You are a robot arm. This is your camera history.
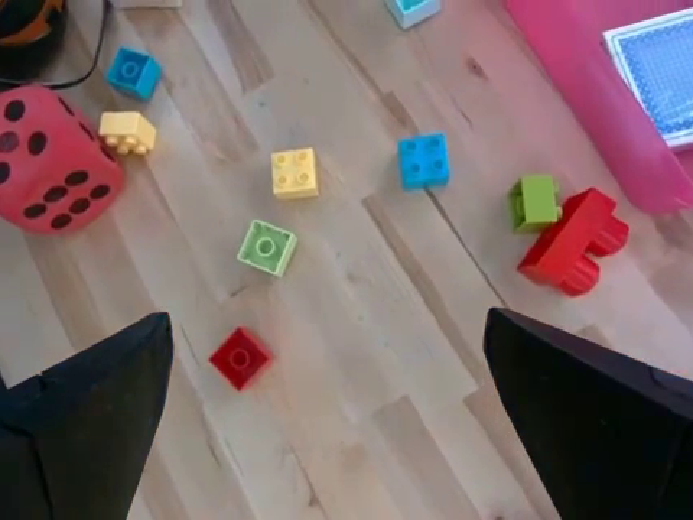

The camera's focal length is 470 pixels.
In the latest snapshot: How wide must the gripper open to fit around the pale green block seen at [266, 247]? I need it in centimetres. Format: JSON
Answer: {"result_cm": 3.7}
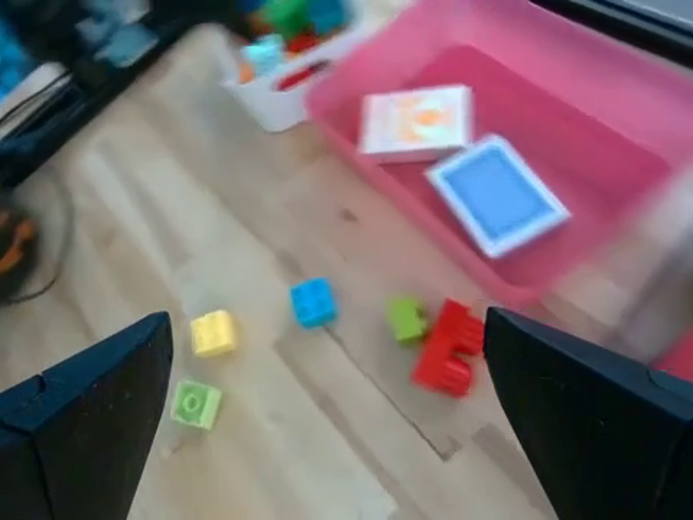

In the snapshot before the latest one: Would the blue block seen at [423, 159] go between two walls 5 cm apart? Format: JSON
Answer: {"result": true}
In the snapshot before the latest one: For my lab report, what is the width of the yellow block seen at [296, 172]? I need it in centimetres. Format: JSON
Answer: {"result_cm": 3.4}
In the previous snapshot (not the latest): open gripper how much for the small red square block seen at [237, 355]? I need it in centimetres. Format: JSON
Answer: {"result_cm": 3.6}
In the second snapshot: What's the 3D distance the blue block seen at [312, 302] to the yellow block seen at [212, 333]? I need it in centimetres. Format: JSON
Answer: {"result_cm": 9.1}
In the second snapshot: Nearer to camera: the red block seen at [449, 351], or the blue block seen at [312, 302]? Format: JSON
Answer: {"result": "red block"}
